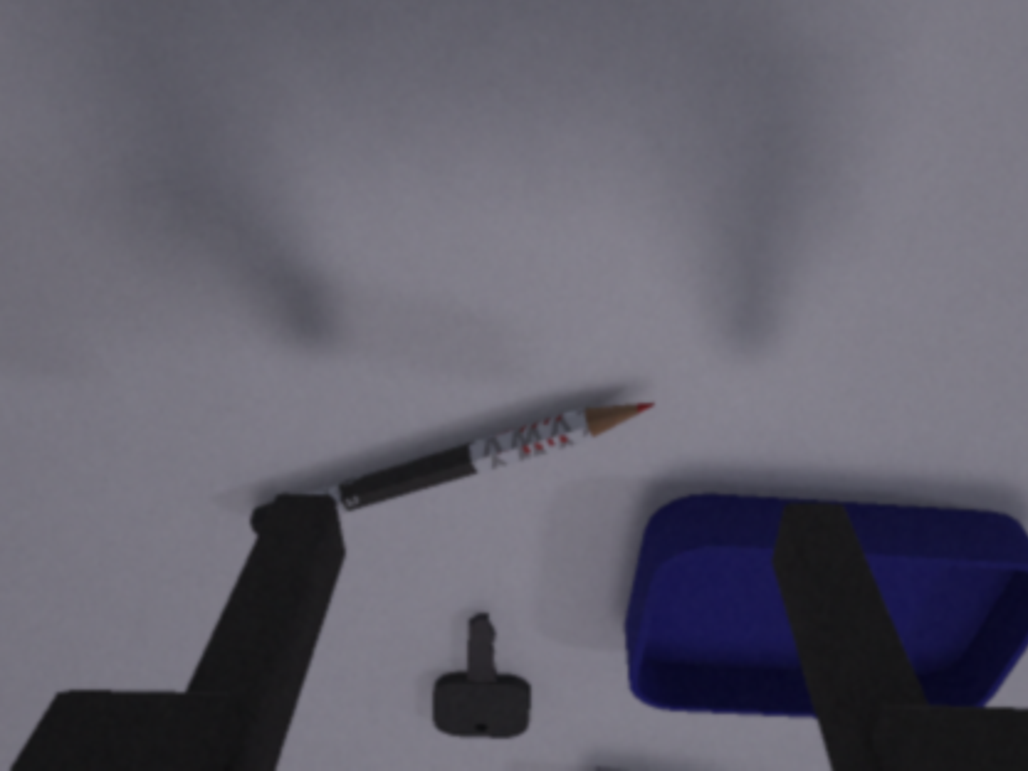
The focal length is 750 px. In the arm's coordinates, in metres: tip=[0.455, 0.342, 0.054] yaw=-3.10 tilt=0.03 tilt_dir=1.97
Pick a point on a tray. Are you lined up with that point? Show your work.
Tray: at (742, 619)
Spot straight below the gripper: (559, 404)
Gap right in the picture ~ 0.047 m
Gap up in the picture ~ -0.066 m
Picture right, in the arm's axes = (cos(yaw), sin(yaw)) = (cos(-3.10), sin(-3.10)) = (-0.999, -0.042)
Picture up, in the arm's axes = (-sin(yaw), cos(yaw)) = (0.042, -0.999)
Move = gap right * picture right + gap up * picture up = 0.047 * (-0.999, -0.042) + (-0.066) * (0.042, -0.999) = (-0.050, 0.064) m
New position = tip + move = (0.455, 0.342) + (-0.050, 0.064) = (0.405, 0.406) m
Length of the move = sqrt((-0.050)**2 + 0.064**2) = 0.081 m
Lined up (within 0.02 m)? 0.081 >= 0.02, so no
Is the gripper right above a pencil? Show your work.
Pencil: at (470, 458)
Spot straight below the gripper: (559, 404)
Gap right in the picture ~ -0.017 m
Gap up in the picture ~ -0.009 m
Picture right, in the arm's axes = (cos(yaw), sin(yaw)) = (cos(-3.10), sin(-3.10)) = (-0.999, -0.042)
Picture up, in the arm's axes = (-sin(yaw), cos(yaw)) = (0.042, -0.999)
Move = gap right * picture right + gap up * picture up = -0.017 * (-0.999, -0.042) + (-0.009) * (0.042, -0.999) = (0.017, 0.010) m
New position = tip + move = (0.455, 0.342) + (0.017, 0.010) = (0.472, 0.352) m
Length of the move = sqrt(0.017**2 + 0.010**2) = 0.01972 m
Lined up (within 0.02 m)? 0.01972 < 0.02, so yes
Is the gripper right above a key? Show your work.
Key: at (480, 693)
Spot straight below the gripper: (559, 404)
Gap right in the picture ~ -0.020 m
Gap up in the picture ~ -0.099 m
Picture right, in the arm's axes = (cos(yaw), sin(yaw)) = (cos(-3.10), sin(-3.10)) = (-0.999, -0.042)
Picture up, in the arm's axes = (-sin(yaw), cos(yaw)) = (0.042, -0.999)
Move = gap right * picture right + gap up * picture up = -0.020 * (-0.999, -0.042) + (-0.099) * (0.042, -0.999) = (0.016, 0.100) m
New position = tip + move = (0.455, 0.342) + (0.016, 0.100) = (0.471, 0.442) m
Length of the move = sqrt(0.016**2 + 0.100**2) = 0.101 m
Lined up (within 0.02 m)? 0.101 >= 0.02, so no
